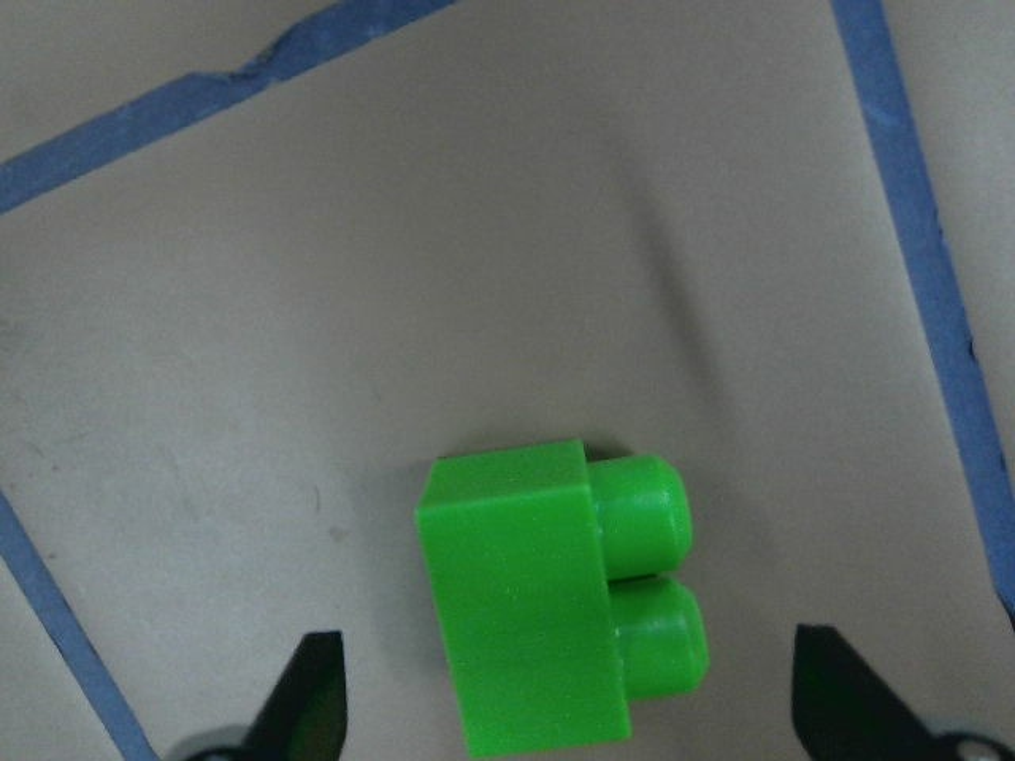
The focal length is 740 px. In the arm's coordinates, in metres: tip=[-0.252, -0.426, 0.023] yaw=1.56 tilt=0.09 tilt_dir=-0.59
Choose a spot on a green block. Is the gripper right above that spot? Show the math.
Green block: at (536, 535)
Spot straight below the gripper: (565, 645)
Error right in the picture ~ -0.005 m
Error up in the picture ~ 0.026 m
Picture right, in the arm's axes = (cos(yaw), sin(yaw)) = (cos(1.56), sin(1.56)) = (0.011, 1.000)
Picture up, in the arm's axes = (-sin(yaw), cos(yaw)) = (-1.000, 0.011)
Move = error right * picture right + error up * picture up = -0.005 * (0.011, 1.000) + 0.026 * (-1.000, 0.011) = (-0.026, -0.005) m
New position = tip + move = (-0.252, -0.426) + (-0.026, -0.005) = (-0.278, -0.431) m
Length of the move = sqrt((-0.026)**2 + (-0.005)**2) = 0.026 m
Lined up (within 0.02 m)? 0.026 >= 0.02, so no
